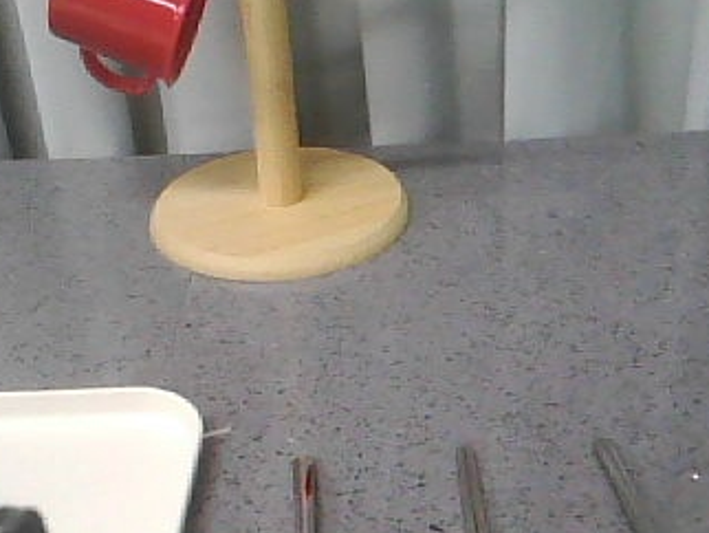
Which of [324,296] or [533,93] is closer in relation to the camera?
[324,296]

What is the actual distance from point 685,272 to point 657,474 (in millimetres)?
160

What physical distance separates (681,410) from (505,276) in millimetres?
132

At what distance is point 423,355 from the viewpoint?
508 mm

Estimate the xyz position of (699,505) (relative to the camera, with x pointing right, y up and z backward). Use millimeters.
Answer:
(132, -92, -413)

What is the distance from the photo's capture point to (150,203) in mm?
660

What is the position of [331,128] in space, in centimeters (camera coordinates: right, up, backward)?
(-1.6, 9.4, -73.9)

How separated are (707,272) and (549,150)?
6.62 inches

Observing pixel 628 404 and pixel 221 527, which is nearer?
pixel 221 527

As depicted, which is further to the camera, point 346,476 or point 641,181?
point 641,181

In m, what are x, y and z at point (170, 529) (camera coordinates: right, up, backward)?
(-0.069, -0.099, -0.409)

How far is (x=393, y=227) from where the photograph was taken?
23.72 inches

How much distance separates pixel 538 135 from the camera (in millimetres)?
713

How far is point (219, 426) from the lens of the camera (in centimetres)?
47.2

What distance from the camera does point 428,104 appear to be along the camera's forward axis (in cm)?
71.0

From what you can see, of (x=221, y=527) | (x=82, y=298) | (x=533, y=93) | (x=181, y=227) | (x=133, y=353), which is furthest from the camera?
(x=533, y=93)

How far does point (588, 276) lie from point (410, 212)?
0.121m

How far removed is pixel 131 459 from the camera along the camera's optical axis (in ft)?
1.484

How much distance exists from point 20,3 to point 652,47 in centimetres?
40.4

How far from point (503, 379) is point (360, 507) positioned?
0.334 ft

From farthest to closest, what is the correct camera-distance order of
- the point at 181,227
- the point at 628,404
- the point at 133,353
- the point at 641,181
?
1. the point at 641,181
2. the point at 181,227
3. the point at 133,353
4. the point at 628,404

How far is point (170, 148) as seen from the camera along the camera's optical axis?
74.6 centimetres

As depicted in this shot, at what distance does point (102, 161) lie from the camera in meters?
0.718
